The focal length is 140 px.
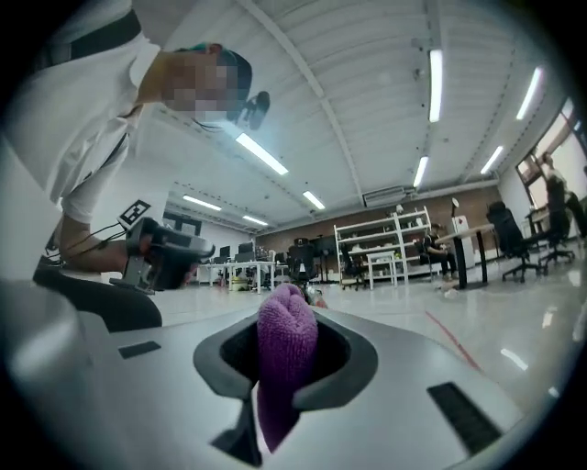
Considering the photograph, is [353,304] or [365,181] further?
[365,181]

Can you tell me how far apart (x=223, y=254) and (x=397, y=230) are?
5.23m

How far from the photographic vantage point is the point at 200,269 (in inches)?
189.09

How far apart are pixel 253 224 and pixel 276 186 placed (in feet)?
9.58

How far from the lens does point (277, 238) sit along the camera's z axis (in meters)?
6.43

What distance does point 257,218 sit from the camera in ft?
17.59

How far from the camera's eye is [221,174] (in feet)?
9.85

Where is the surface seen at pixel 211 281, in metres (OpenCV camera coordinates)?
(-2.889, 1.617, 4.504)

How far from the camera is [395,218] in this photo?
11.209 ft

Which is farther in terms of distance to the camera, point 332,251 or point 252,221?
point 252,221

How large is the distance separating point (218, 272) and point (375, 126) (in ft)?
21.54

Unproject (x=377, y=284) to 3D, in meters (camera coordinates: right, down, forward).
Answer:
(2.328, 1.263, 3.237)

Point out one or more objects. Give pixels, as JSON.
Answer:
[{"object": "cloth", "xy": [284, 354]}]

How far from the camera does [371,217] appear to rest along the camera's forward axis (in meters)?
4.40

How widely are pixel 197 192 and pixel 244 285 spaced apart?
3.06 meters

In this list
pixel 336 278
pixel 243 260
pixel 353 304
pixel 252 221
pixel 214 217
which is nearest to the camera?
pixel 353 304

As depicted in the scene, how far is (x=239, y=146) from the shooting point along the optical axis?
7.532 feet

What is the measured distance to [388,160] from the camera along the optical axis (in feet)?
8.58
